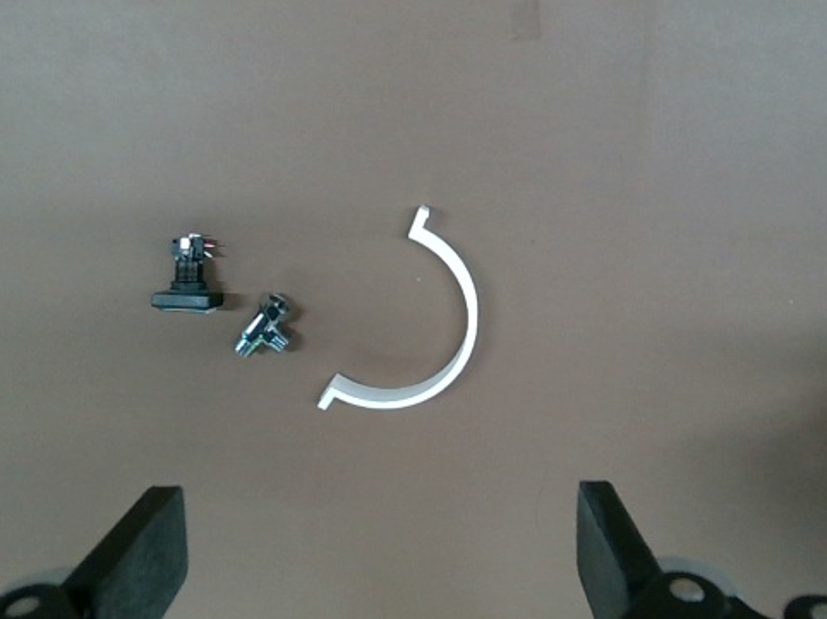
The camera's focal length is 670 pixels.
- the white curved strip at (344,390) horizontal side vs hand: left
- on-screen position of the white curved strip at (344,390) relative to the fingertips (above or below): above
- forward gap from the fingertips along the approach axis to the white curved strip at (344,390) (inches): 15.7
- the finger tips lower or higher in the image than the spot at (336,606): higher
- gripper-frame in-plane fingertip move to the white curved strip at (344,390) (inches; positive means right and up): -2.4, -3.8
